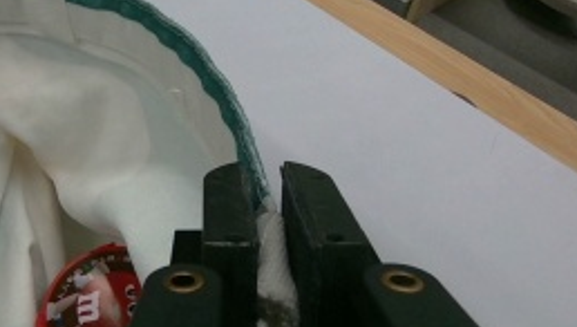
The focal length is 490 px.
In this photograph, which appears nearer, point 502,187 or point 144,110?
point 144,110

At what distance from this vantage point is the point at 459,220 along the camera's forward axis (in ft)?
1.246

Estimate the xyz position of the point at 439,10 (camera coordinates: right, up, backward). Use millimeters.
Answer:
(507, 524, -1756)

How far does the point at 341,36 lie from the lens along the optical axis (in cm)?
50.8

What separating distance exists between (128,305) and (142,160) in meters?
0.066

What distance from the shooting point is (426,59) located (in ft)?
1.774

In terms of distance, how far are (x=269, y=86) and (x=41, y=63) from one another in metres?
0.250

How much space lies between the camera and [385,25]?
0.568 metres

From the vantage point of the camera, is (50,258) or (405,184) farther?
(405,184)

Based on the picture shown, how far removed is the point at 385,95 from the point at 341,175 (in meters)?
0.113

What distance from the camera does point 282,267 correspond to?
94 millimetres

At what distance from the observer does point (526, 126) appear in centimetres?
49.6

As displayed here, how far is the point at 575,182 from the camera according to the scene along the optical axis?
42.8 centimetres

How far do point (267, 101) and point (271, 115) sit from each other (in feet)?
0.052

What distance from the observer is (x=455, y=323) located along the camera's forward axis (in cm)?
6.5

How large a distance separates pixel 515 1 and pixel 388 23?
1.534 meters

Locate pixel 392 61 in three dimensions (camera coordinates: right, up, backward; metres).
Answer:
(0.099, 0.099, -0.494)

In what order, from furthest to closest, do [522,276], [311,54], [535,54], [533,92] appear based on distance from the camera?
[535,54], [533,92], [311,54], [522,276]

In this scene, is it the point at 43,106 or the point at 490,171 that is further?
the point at 490,171

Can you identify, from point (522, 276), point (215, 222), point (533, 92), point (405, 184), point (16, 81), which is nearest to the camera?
point (215, 222)

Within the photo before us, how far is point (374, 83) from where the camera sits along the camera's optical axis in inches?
18.39

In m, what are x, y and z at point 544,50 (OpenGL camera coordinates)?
(0.810, 0.362, -1.687)

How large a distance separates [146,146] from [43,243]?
88mm
